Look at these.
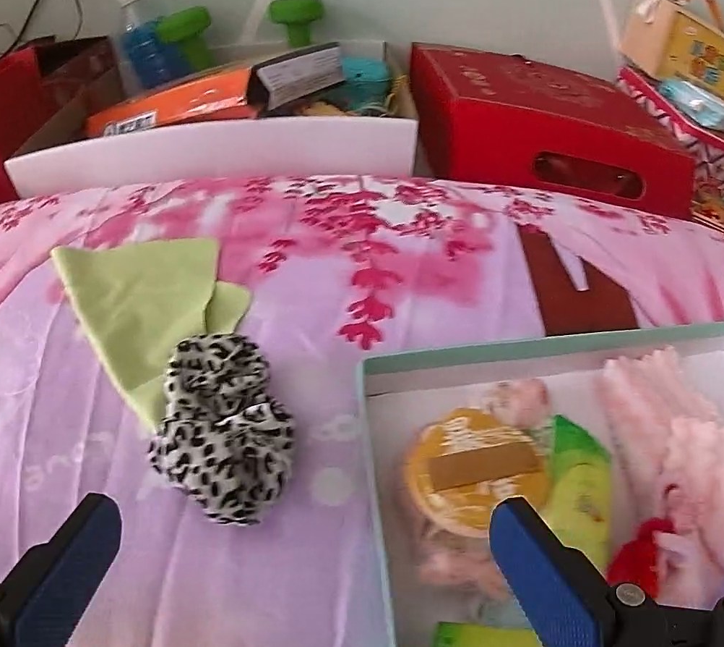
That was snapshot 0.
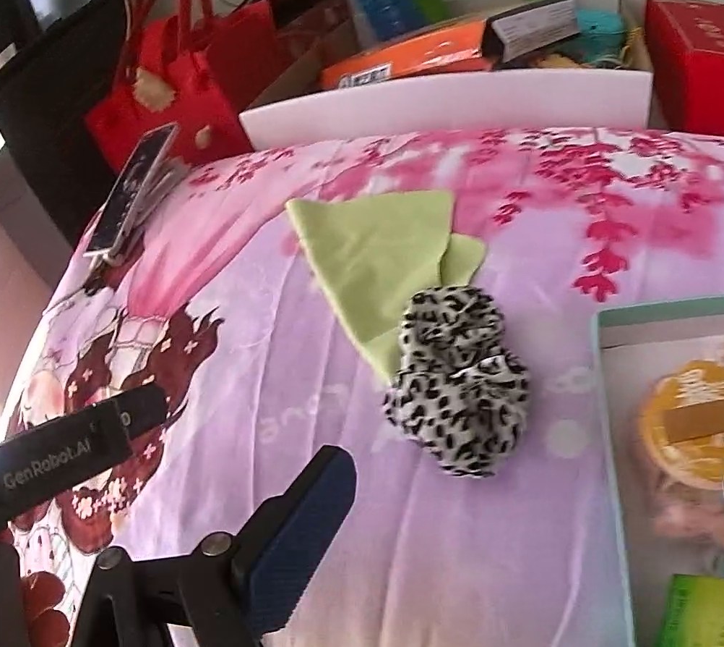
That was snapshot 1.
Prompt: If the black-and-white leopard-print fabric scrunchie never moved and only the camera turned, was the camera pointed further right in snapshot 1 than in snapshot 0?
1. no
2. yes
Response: 1

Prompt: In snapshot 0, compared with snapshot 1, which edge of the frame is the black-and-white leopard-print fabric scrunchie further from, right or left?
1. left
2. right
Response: 2

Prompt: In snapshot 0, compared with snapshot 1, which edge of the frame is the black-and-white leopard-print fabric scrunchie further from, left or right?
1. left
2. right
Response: 2

